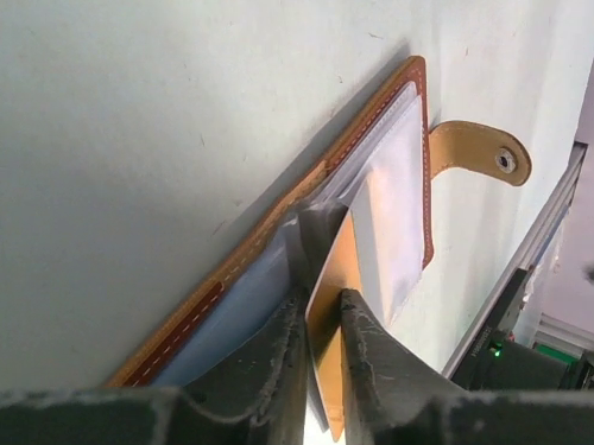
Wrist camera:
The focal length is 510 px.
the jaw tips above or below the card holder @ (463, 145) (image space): below
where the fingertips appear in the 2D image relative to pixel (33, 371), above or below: above
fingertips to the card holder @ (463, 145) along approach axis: 2.6 inches
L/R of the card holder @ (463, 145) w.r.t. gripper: right
